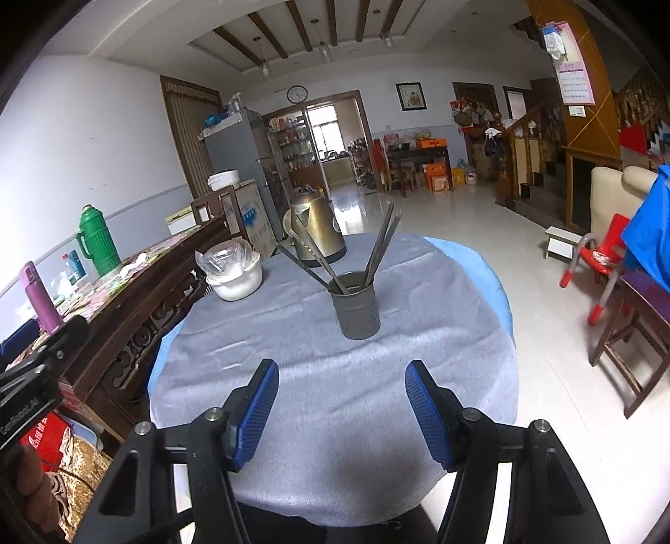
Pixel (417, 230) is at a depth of 244.7 centimetres.
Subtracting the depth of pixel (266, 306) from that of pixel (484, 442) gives -58.2 centimetres.
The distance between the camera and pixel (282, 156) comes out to 391.5 centimetres.
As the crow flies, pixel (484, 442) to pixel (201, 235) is 105.7 centimetres.
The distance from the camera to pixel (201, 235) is 89.4 centimetres.
